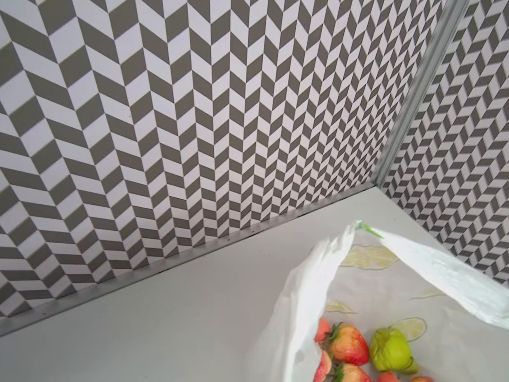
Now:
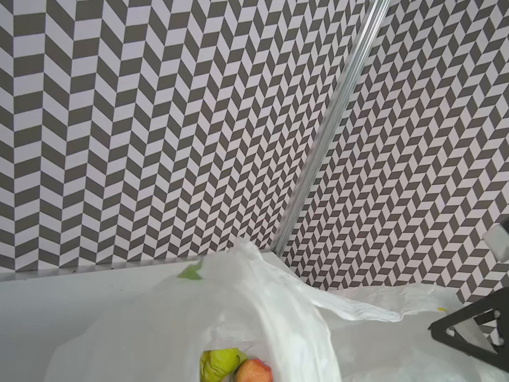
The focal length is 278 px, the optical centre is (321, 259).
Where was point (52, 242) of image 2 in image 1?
[209, 221]
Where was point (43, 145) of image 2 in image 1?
[196, 143]
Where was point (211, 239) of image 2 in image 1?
[320, 186]
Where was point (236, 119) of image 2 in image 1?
[348, 52]
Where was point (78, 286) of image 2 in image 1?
[237, 256]
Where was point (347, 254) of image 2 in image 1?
[462, 185]
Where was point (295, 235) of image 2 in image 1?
[397, 164]
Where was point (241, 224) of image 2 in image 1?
[345, 165]
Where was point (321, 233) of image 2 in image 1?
[430, 161]
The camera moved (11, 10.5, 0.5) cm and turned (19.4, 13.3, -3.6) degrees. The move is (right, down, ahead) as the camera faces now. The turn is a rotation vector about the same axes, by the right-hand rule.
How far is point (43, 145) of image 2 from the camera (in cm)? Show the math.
Match in image 1: (196, 143)
Lens distortion: small, but non-square pixels can throw off triangulation
Depth ~ 36.8 cm
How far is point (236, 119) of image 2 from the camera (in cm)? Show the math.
Match in image 1: (348, 52)
Lens distortion: small, but non-square pixels can throw off triangulation
Depth ~ 55.1 cm
